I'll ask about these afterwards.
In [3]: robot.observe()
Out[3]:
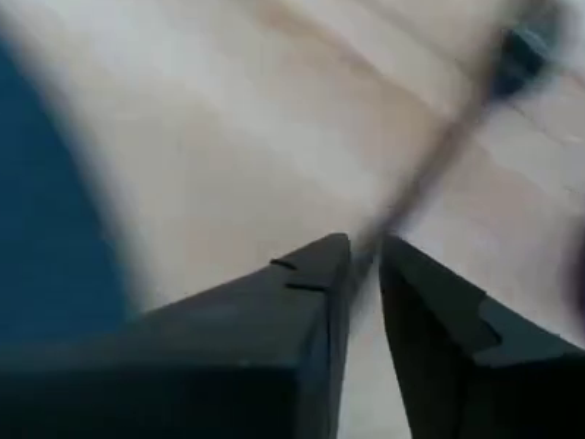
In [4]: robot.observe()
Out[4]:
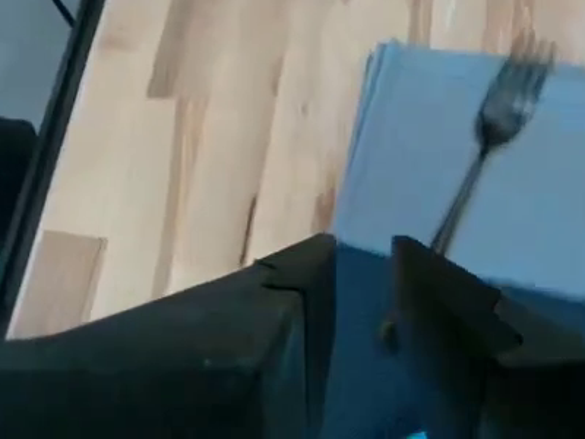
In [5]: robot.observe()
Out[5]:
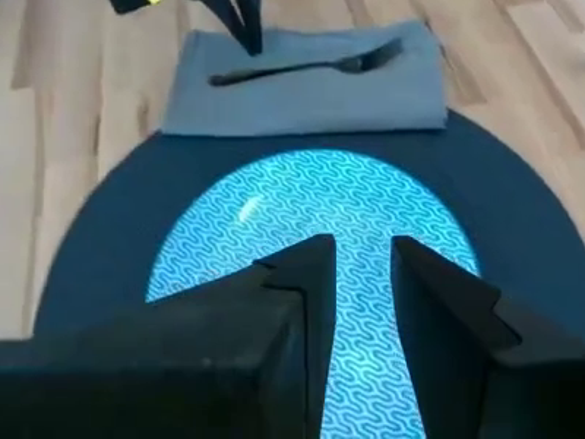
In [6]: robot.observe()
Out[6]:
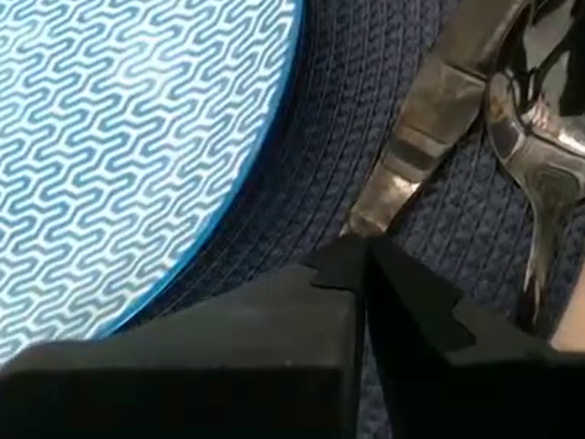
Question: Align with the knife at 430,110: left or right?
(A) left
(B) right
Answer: B

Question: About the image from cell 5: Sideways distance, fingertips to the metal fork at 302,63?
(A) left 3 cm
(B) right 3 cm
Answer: A

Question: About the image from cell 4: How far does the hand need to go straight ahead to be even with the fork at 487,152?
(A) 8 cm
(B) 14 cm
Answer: B

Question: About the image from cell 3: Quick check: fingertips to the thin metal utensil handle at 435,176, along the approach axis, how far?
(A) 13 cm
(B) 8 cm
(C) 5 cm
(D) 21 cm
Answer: C

